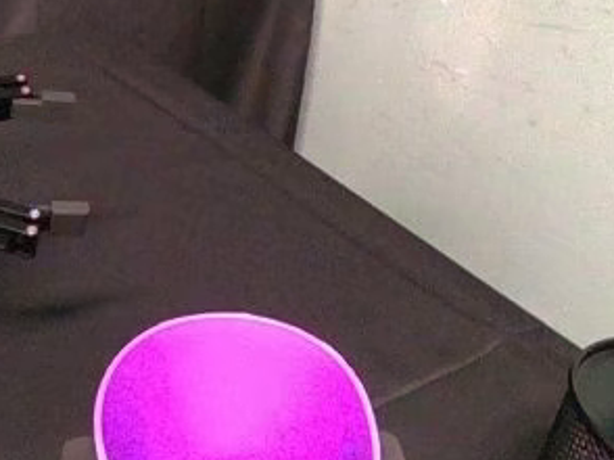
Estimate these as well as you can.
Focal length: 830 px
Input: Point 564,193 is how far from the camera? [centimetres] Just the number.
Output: 82.6
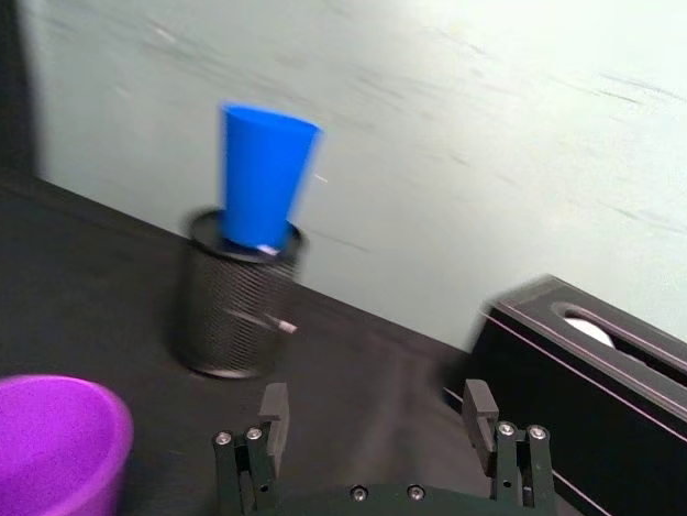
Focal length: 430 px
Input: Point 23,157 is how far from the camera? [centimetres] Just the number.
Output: 82.4
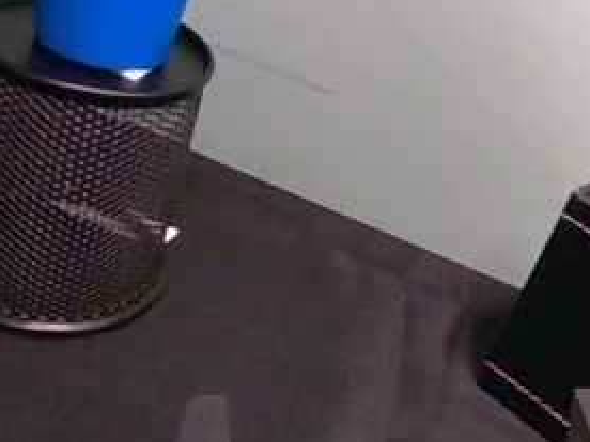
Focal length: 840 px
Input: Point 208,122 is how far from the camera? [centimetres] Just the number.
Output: 73.0
